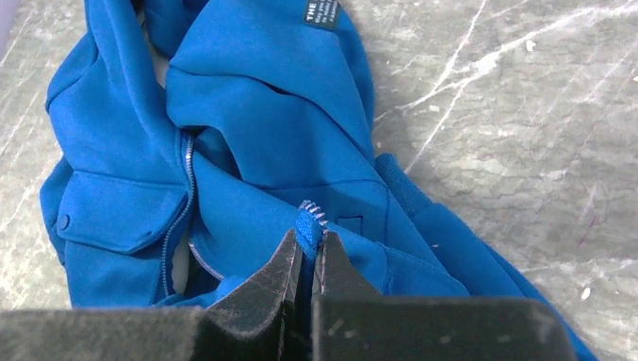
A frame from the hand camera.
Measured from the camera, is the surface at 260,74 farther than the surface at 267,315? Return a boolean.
True
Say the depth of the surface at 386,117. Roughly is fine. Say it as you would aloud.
Thirty-six centimetres.
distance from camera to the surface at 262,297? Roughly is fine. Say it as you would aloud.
Eight centimetres.
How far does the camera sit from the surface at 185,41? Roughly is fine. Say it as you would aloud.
Thirty-five centimetres.
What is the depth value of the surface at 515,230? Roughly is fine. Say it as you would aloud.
Twenty-nine centimetres.
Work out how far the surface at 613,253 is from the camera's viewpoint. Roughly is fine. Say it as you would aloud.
Twenty-seven centimetres.
